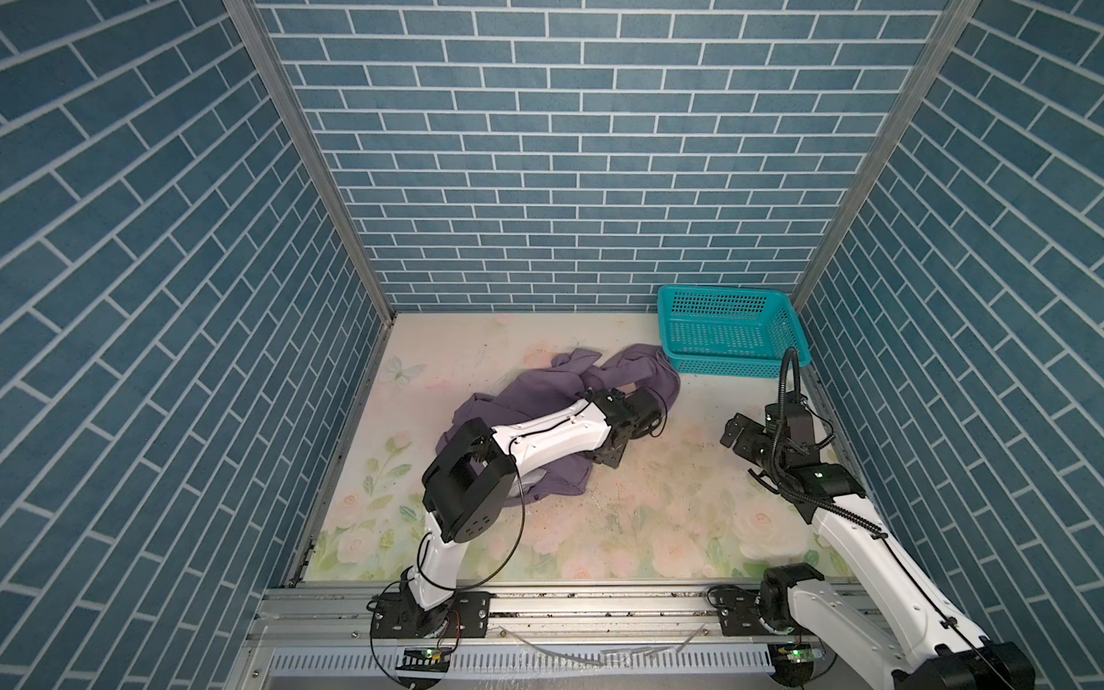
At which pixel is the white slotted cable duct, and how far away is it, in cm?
(283, 662), 71.3 cm
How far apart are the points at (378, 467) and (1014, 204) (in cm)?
122.9
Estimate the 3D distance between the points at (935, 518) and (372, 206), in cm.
133.7
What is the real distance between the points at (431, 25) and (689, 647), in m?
1.162
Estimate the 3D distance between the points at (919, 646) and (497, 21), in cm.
103.3
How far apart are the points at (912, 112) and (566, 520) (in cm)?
105.8
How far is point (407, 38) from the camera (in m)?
0.753
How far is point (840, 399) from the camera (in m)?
1.058
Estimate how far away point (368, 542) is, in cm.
83.7
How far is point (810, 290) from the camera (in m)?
1.179
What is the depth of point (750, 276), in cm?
117.6
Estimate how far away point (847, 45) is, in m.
0.761
